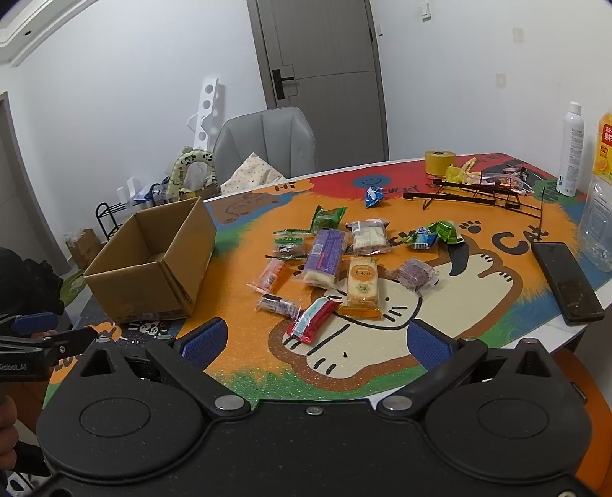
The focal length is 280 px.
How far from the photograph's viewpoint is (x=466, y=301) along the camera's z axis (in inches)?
12.39

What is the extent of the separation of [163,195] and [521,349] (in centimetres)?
211.3

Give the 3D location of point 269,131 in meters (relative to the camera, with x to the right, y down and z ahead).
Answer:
(-0.200, -0.546, 1.209)

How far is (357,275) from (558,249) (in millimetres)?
337

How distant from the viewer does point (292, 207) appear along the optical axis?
2.018ft

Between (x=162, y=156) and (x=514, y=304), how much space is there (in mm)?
2341

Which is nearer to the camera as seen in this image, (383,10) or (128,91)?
(383,10)

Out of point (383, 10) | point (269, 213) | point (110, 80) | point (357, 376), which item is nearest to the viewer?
point (357, 376)

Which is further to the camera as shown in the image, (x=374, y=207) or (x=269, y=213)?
(x=269, y=213)

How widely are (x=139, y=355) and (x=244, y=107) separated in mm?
2141

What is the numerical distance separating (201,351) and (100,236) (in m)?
2.90

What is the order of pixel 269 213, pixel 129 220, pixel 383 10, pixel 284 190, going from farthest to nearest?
pixel 383 10
pixel 284 190
pixel 269 213
pixel 129 220

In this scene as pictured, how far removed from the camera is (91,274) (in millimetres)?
332

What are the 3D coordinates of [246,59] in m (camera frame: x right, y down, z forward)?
(-0.480, -1.378, 1.672)

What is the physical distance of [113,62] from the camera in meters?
1.45

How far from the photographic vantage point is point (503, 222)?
438mm

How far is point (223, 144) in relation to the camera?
3.880ft

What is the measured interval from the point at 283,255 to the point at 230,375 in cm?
20.5

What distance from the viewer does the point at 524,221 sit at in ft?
1.42

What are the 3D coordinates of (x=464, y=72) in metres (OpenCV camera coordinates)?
(0.627, -0.749, 0.898)

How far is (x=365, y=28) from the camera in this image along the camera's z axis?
5.300ft

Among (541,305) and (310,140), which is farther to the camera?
(310,140)

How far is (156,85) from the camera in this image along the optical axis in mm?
1642
